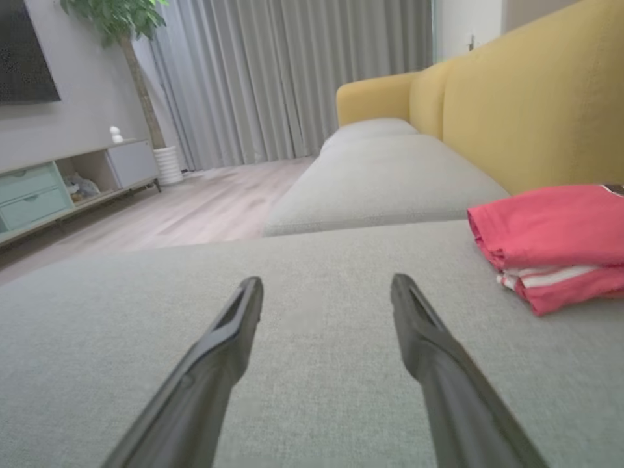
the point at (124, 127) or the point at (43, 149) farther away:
point at (124, 127)
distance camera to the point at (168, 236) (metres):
1.8
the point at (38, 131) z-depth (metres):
2.3
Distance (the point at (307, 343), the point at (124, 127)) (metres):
3.6
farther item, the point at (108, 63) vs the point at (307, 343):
point at (108, 63)
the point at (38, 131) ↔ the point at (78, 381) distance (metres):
2.8
